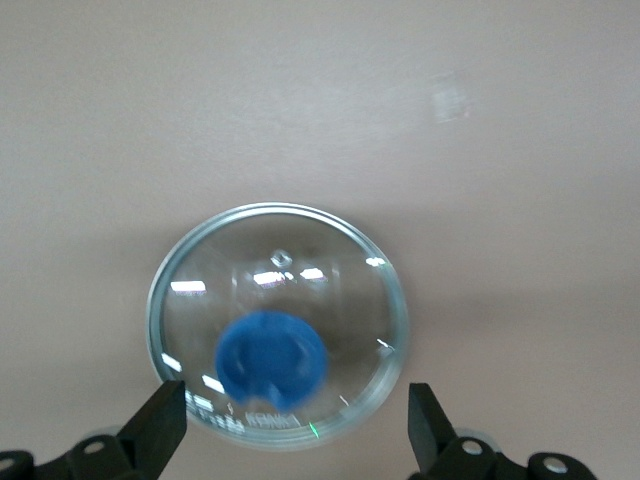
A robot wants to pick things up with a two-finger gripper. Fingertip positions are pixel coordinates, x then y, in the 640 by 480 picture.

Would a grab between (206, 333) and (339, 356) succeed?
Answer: Yes

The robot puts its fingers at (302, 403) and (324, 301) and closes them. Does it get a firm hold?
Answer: Yes

